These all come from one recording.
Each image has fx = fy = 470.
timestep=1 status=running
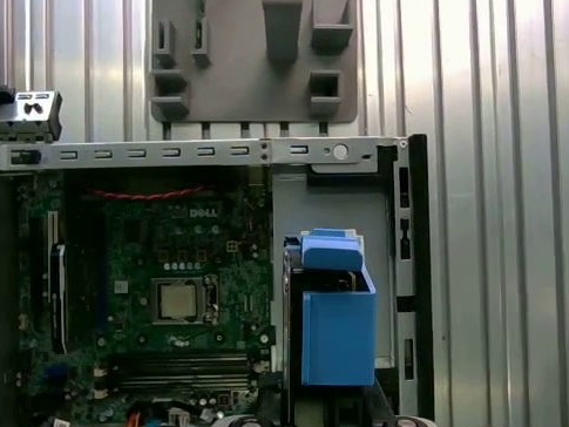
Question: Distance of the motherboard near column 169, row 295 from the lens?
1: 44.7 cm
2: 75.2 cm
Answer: 1

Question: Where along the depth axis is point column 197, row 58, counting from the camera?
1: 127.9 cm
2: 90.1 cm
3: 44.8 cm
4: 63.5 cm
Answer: 3

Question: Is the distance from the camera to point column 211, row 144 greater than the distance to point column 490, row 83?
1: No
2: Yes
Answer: 1

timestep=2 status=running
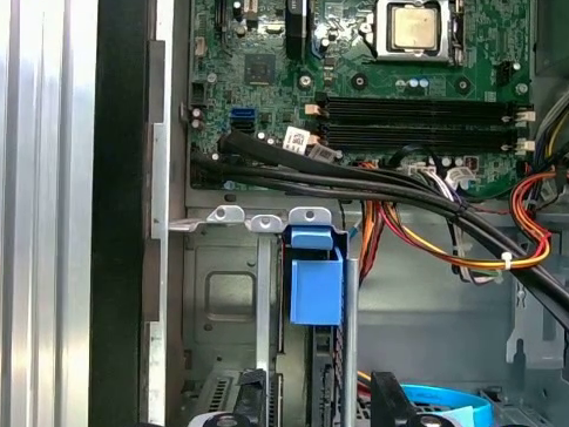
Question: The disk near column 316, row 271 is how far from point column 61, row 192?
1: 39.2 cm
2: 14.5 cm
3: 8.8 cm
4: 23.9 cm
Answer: 4

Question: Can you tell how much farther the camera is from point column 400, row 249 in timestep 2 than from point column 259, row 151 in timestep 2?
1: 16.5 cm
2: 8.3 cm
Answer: 2

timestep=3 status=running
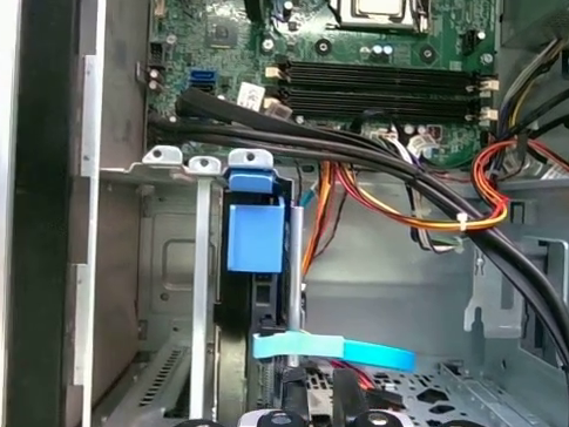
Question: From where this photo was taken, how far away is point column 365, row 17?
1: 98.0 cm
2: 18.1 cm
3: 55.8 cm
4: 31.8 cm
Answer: 4

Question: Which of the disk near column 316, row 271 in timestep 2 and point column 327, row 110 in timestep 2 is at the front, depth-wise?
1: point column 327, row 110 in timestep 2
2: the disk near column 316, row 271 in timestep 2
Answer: 2

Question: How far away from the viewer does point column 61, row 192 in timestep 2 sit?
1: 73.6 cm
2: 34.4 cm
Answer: 2

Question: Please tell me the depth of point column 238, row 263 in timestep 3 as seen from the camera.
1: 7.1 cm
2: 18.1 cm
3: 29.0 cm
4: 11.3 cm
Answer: 2

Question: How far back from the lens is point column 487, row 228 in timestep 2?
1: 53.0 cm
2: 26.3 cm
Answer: 2

